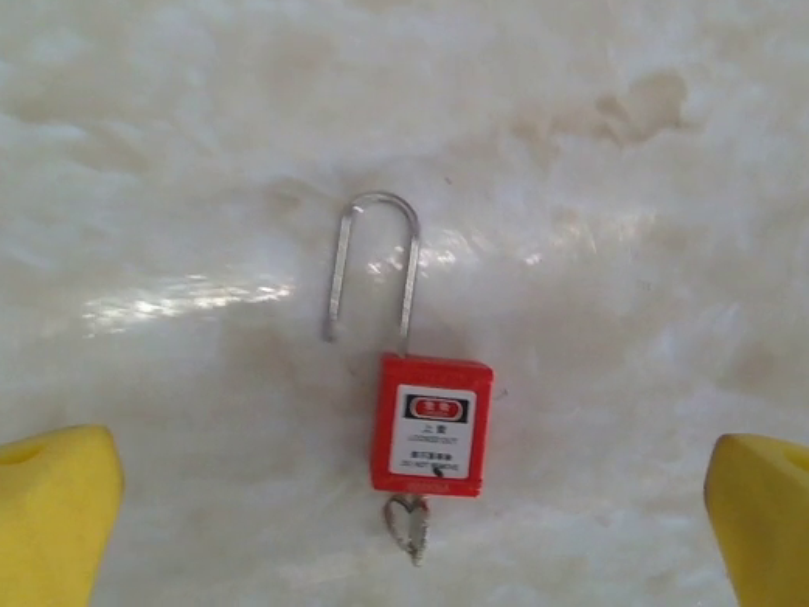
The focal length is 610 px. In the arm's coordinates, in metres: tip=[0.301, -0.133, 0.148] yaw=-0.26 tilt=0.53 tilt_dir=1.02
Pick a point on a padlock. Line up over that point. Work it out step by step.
Padlock: at (434, 405)
Spot straight below the gripper: (351, 350)
Error right in the image: about 0.027 m
Error up in the image: about -0.017 m
Image right, in the arm's axes = (cos(yaw), sin(yaw)) = (cos(-0.26), sin(-0.26)) = (0.966, -0.257)
Image up, in the arm's axes = (-sin(yaw), cos(yaw)) = (0.257, 0.966)
Move = error right * image right + error up * image up = 0.027 * (0.966, -0.257) + (-0.017) * (0.257, 0.966) = (0.022, -0.023) m
Target = tip + move = (0.301, -0.133) + (0.022, -0.023) = (0.323, -0.156) m
Distance to move = sqrt(0.022^2 + (-0.023)^2) = 0.032 m
Lined up to begin with (within 0.02 m)? 0.032 >= 0.02, so no
